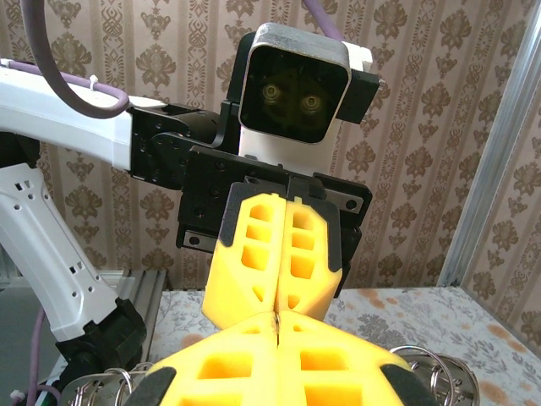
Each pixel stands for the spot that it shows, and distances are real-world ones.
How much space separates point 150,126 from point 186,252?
1.705ft

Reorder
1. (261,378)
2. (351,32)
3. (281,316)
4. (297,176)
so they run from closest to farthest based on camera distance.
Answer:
1. (261,378)
2. (281,316)
3. (297,176)
4. (351,32)

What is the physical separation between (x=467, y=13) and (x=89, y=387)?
863 millimetres

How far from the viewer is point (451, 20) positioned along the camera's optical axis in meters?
0.641

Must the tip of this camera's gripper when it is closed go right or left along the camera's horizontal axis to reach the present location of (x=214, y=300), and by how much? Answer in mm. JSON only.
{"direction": "left", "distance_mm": 23}

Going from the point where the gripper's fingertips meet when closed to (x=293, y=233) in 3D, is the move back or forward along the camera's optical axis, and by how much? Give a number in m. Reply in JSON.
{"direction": "forward", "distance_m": 0.043}

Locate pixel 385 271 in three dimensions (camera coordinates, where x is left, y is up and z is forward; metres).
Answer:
(-0.289, -0.176, 0.849)

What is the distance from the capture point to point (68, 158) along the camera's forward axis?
61.5 centimetres

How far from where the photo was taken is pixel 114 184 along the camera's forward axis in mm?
649

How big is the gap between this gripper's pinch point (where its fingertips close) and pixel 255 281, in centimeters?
2.5

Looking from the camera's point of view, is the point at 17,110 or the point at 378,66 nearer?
the point at 17,110

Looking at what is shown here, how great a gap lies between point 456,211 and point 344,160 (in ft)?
1.113

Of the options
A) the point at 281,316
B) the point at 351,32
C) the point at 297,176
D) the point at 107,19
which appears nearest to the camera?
the point at 281,316

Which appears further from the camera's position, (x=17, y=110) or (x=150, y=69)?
(x=150, y=69)

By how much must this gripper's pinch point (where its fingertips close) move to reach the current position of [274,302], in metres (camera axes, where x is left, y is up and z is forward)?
(0.001, 0.001, 0.021)

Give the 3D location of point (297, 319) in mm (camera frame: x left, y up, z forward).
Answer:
(-6, -30, 84)

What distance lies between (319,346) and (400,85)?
70.4cm

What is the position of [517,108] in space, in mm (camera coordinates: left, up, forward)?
(-527, 202, 703)

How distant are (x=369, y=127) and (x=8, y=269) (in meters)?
0.781

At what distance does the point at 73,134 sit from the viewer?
0.901 feet

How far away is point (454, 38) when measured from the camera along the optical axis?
0.654 meters

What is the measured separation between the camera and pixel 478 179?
2.546ft

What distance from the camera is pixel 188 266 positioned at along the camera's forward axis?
747mm

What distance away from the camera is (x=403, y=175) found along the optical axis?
0.752 meters

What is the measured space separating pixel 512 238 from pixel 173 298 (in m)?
0.742

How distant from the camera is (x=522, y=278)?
27.56 inches
